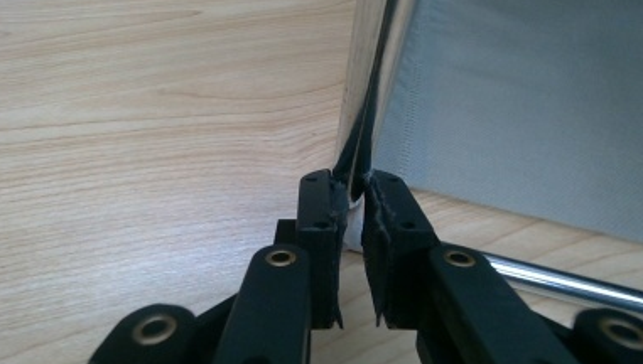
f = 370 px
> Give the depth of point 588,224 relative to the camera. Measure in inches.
5.7
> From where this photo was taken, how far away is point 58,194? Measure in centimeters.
13.0
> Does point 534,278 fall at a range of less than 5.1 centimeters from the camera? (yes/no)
No
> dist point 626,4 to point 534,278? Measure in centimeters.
23.1
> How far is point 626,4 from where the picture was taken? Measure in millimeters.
237
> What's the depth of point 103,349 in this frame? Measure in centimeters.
5.2
